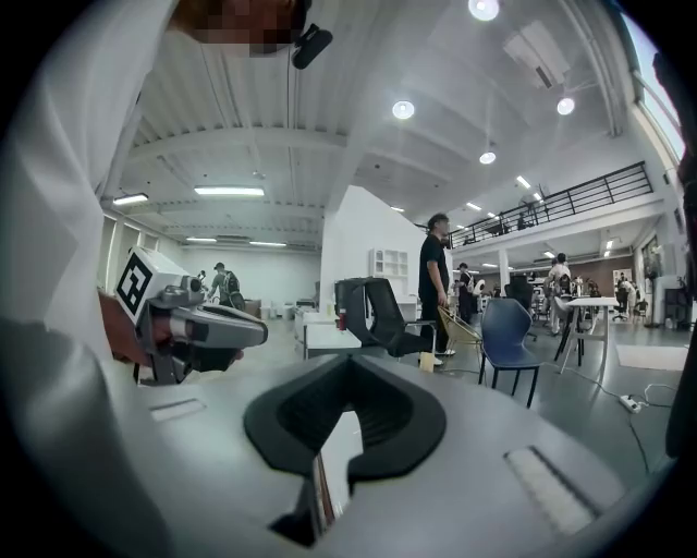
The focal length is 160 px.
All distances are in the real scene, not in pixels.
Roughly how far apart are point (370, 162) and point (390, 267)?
11.290 feet

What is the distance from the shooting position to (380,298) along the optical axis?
51.99 inches

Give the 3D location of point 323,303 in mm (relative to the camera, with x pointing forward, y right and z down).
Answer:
(2958, -524, 554)

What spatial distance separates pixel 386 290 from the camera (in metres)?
1.190

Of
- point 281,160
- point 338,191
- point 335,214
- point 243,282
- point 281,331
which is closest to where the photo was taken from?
point 281,160

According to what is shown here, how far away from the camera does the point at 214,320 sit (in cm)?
12.6

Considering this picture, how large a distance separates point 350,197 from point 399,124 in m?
2.307

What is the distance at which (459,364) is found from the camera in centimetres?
163.7

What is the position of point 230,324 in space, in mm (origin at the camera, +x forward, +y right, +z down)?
(134, -119, 49)

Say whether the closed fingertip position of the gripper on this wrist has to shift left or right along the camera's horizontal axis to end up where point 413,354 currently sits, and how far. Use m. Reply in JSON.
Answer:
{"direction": "right", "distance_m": 0.849}

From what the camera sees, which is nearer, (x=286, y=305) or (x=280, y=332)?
(x=280, y=332)

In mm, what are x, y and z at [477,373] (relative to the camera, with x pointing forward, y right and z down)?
(1363, 1361, 1088)

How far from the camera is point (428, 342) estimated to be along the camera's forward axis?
129.2 centimetres

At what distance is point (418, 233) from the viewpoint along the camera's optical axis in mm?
4288

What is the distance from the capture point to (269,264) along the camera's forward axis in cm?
461.9

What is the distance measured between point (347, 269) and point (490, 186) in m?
5.340

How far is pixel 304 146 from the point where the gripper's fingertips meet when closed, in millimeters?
2098

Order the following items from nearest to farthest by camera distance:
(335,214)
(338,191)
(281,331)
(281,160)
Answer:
(281,160) < (338,191) < (335,214) < (281,331)

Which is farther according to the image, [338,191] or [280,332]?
[280,332]

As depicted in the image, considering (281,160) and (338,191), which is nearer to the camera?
(281,160)

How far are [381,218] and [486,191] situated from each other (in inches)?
154.86

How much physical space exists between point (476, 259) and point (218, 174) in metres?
7.528

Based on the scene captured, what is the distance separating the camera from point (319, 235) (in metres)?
4.729

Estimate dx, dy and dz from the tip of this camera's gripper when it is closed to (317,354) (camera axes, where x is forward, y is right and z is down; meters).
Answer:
(1.014, -0.251, 0.546)

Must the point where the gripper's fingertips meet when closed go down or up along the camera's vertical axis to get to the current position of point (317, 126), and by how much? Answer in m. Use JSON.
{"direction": "up", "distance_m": 1.686}

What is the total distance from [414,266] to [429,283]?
2604 millimetres

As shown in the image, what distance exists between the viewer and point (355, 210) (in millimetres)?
3615
